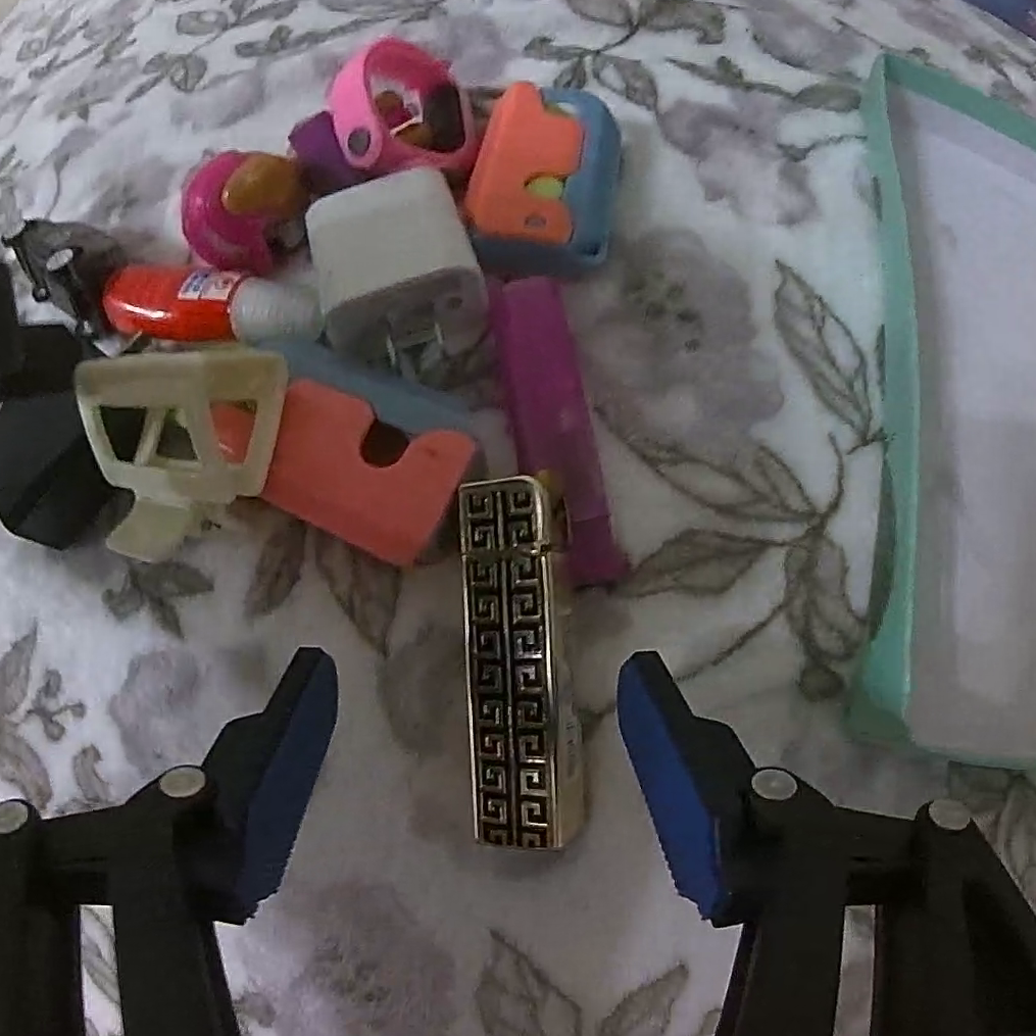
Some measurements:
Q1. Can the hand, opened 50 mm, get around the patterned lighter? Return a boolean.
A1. true

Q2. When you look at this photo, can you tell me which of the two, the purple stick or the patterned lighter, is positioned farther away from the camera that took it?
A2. the purple stick

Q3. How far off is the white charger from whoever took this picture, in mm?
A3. 146 mm

